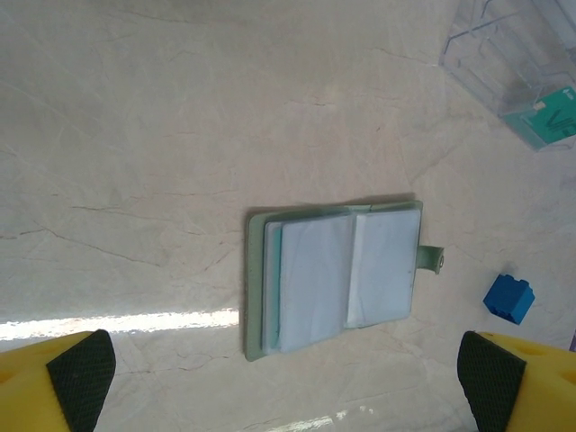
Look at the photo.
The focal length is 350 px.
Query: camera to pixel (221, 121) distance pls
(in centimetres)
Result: 20.3 cm
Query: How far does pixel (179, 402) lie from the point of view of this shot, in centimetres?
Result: 22.8 cm
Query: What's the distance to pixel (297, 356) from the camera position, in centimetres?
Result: 27.2 cm
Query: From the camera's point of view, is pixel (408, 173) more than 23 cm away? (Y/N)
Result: Y
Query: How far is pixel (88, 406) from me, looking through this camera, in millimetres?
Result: 82 mm
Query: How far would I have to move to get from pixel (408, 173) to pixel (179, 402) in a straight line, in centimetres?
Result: 24.0 cm
